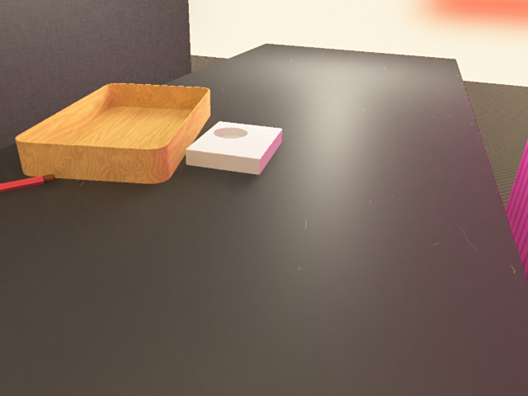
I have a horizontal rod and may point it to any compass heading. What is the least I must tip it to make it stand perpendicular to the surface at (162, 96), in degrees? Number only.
0

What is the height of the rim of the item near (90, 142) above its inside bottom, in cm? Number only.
3.4

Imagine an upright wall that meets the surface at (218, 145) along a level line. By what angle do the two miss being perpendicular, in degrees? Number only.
0

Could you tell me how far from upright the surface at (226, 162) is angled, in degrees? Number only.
0

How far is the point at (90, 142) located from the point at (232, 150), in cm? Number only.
18.2

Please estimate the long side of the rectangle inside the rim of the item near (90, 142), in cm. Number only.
25.3

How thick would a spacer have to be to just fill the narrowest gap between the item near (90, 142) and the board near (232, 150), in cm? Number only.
0.8

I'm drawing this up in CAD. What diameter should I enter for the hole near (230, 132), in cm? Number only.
4.1

